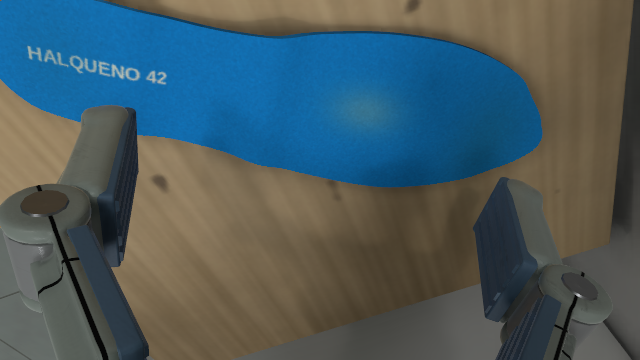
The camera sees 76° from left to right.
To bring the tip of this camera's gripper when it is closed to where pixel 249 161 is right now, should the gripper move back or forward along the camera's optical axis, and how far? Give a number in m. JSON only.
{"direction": "forward", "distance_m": 0.070}

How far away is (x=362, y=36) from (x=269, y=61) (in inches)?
1.60

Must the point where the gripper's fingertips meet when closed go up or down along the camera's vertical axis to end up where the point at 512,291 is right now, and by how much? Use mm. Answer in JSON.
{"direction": "down", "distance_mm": 28}

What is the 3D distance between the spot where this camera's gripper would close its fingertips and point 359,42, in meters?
0.08

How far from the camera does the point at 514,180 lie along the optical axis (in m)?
0.13

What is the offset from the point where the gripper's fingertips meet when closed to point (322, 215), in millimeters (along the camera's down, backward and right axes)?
(20, -106, 1)

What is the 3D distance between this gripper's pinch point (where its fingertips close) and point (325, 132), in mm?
74

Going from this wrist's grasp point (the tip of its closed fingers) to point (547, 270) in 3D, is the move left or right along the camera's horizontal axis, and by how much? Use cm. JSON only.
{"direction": "right", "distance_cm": 5.2}

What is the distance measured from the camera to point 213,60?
6.74 inches

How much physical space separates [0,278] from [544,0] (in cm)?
112.7

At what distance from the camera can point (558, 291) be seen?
0.291 feet

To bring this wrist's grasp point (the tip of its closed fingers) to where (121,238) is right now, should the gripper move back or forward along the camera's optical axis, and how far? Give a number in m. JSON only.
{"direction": "back", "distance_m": 0.034}

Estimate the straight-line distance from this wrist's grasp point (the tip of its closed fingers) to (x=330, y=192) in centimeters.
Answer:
9.7

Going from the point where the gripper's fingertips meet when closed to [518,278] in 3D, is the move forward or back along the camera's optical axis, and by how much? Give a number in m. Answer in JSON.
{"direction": "back", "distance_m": 0.028}

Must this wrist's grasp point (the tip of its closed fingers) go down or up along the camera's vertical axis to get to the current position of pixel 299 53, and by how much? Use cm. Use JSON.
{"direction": "up", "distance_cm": 5.3}

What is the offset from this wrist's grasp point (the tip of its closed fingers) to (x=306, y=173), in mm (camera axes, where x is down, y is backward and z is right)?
(-3, -82, -7)

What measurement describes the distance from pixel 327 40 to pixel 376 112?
0.138 feet

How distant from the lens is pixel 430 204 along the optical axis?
0.774 feet

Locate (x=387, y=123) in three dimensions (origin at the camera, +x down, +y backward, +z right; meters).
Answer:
(-0.027, -0.197, 0.033)

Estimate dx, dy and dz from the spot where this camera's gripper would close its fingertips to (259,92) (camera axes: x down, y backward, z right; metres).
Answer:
(-0.038, -0.051, -0.026)
